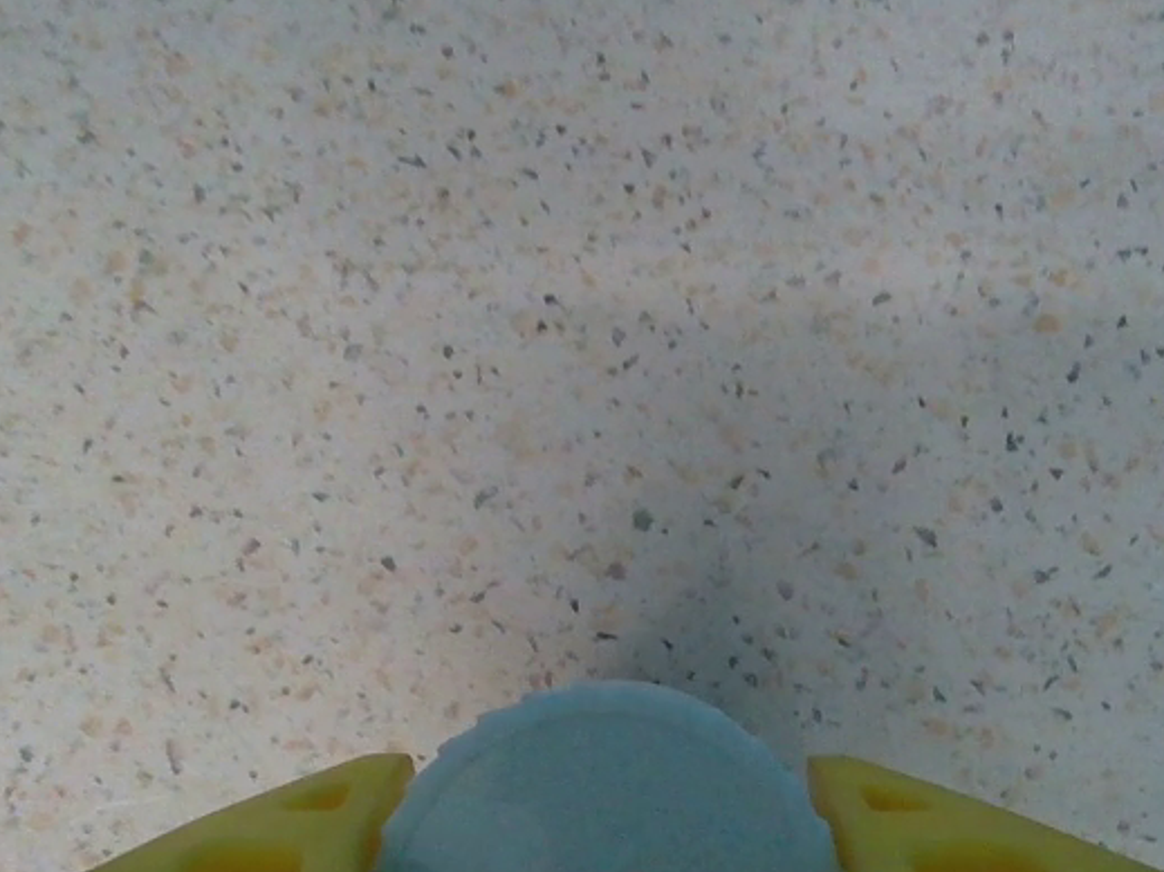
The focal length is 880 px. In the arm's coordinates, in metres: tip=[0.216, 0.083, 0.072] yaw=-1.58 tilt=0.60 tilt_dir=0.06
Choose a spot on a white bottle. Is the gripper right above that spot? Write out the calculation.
White bottle: at (608, 857)
Going straight down, the gripper lands at: (612, 810)
Offset right in the image ≈ 0.001 m
Offset up in the image ≈ 0.001 m
Image right, in the arm's axes = (cos(yaw), sin(yaw)) = (cos(-1.58), sin(-1.58)) = (-0.009, -1.000)
Image up, in the arm's axes = (-sin(yaw), cos(yaw)) = (1.000, -0.009)
Move = offset right * image right + offset up * image up = 0.001 * (-0.009, -1.000) + 0.001 * (1.000, -0.009) = (0.001, -0.001) m
Target = tip + move = (0.216, 0.083) + (0.001, -0.001) = (0.217, 0.082) m
Distance to move = sqrt(0.001^2 + (-0.001)^2) = 0.001 m
Lined up (within 0.02 m)? 0.001 < 0.02, so yes
